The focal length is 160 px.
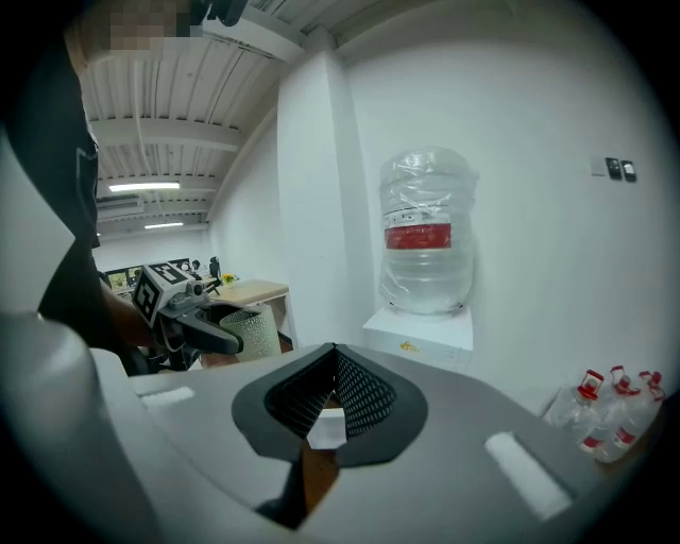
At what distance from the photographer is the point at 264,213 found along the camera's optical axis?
1.640 metres

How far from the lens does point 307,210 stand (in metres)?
0.830

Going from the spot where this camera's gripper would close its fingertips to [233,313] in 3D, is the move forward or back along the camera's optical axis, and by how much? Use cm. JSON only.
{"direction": "forward", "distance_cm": 12.2}

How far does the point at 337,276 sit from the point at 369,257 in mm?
210

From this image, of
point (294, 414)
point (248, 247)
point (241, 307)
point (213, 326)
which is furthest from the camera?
point (248, 247)

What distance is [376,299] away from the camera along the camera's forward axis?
34.59 inches

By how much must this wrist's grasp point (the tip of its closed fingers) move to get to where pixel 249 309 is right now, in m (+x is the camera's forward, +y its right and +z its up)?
(0.134, -0.143, -0.014)

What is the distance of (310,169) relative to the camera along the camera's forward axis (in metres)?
0.770

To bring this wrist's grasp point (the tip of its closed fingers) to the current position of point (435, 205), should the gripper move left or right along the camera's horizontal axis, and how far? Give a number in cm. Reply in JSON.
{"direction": "right", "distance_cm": 22.1}

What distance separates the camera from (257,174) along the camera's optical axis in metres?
1.654

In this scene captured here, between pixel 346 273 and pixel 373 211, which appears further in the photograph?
pixel 373 211

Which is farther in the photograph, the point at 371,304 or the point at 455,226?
the point at 371,304

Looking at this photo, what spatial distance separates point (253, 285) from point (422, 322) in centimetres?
168.5

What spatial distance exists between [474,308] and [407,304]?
16.57 inches

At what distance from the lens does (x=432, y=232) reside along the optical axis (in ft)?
1.098

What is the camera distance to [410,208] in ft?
1.159

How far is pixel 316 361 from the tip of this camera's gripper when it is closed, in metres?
0.032

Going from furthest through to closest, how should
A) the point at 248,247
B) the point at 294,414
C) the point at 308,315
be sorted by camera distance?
1. the point at 248,247
2. the point at 308,315
3. the point at 294,414

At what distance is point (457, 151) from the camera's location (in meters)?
0.520

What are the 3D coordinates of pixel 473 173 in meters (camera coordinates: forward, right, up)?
(0.294, 0.328, 0.236)

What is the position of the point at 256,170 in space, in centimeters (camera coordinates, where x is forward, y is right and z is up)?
(166.7, -102.9, 121.4)

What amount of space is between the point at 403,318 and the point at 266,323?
39.4 cm

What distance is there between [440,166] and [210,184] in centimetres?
422.3

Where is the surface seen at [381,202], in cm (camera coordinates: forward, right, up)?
(45.6, 12.5, 20.1)

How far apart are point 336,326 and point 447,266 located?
645 millimetres

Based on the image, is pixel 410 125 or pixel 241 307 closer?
pixel 241 307

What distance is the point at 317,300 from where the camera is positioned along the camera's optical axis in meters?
0.894
